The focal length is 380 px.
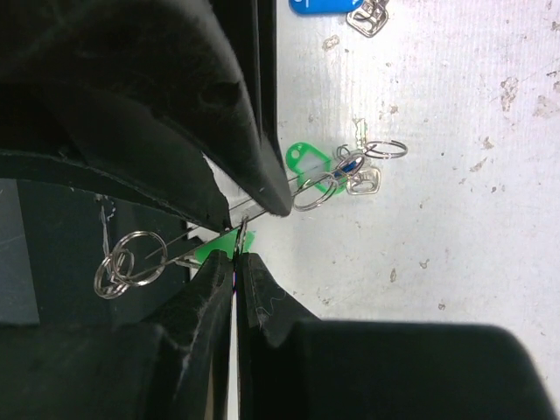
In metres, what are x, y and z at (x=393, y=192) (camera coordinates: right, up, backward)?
(0.081, 0.012, -0.284)

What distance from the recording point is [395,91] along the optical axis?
26.9 centimetres

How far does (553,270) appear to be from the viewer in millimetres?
296

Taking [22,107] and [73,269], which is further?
[73,269]

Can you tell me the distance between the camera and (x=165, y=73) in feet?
0.193

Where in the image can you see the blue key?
(321,5)

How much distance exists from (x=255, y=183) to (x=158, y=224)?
20.0cm

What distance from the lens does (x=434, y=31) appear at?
26.1 centimetres

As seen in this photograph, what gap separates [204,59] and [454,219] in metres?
0.268

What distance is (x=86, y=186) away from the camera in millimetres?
100

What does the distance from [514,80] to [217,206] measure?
0.774ft

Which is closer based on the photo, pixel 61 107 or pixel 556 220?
pixel 61 107

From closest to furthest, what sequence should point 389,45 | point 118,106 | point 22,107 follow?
1. point 22,107
2. point 118,106
3. point 389,45

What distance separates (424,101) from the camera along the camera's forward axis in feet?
0.886

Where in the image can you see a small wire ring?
[241, 234]

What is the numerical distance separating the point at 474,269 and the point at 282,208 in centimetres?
21.9

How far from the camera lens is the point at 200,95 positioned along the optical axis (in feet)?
0.234

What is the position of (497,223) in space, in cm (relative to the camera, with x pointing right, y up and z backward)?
(15.5, -1.0, -28.8)

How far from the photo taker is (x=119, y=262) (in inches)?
11.71
